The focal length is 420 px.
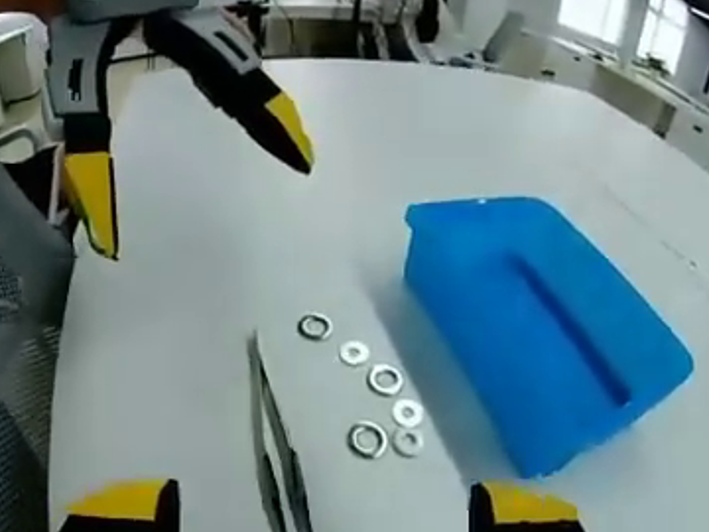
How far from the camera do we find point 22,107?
266.7 cm

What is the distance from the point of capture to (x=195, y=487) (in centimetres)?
15.4

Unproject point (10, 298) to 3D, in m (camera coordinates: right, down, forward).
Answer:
(-0.226, 0.017, 0.206)

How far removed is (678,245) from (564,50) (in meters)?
3.355

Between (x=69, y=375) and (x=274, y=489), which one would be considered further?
(x=69, y=375)

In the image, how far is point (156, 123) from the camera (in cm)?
45.1

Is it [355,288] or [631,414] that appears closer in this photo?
[631,414]

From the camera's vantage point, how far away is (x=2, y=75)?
248.5cm

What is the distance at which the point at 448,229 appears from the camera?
267 millimetres

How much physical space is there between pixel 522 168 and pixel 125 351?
1.457 ft

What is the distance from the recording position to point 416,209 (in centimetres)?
24.8

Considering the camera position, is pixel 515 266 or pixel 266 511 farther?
pixel 515 266

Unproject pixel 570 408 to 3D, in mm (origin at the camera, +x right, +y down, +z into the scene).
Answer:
(126, 80, 208)

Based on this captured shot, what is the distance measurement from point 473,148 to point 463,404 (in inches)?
13.95

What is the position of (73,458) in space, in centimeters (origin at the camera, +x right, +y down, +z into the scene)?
(-13.3, 9.0, 15.0)

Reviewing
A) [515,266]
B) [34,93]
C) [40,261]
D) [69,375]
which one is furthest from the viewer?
[34,93]

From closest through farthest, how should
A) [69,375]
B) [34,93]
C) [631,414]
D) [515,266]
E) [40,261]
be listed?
[631,414]
[69,375]
[40,261]
[515,266]
[34,93]

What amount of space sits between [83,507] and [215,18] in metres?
0.244

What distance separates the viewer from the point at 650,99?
240.0 cm

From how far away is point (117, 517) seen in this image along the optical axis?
0.232ft

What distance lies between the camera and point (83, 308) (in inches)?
8.70

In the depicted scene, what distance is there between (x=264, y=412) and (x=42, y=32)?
4597 millimetres

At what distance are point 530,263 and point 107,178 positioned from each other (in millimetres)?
282
